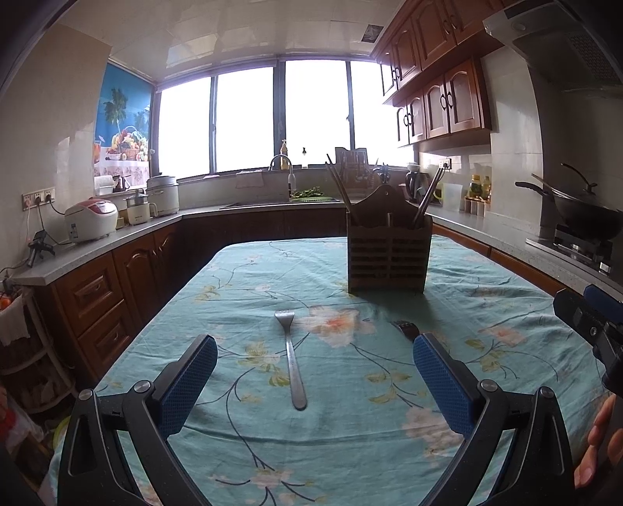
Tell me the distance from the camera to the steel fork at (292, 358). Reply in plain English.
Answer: The photo places the steel fork at (292, 358) at a depth of 257 mm.
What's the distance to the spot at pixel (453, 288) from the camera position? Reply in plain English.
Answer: The distance between the lens and the spot at pixel (453, 288) is 397 mm.
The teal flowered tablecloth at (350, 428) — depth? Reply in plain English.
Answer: From the viewpoint of this photo, the teal flowered tablecloth at (350, 428) is 167 mm away.
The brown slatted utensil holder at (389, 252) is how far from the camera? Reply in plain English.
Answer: The camera sees the brown slatted utensil holder at (389, 252) at a depth of 382 mm.
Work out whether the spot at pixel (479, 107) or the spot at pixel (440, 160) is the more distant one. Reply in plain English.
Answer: Comparing how far the spot at pixel (479, 107) and the spot at pixel (440, 160) are from the camera, the farther is the spot at pixel (440, 160).
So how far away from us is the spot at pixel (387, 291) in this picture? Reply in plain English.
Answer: Along the camera's viewing axis, the spot at pixel (387, 291) is 407 mm out.
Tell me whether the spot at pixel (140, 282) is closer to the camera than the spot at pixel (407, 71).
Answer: Yes.
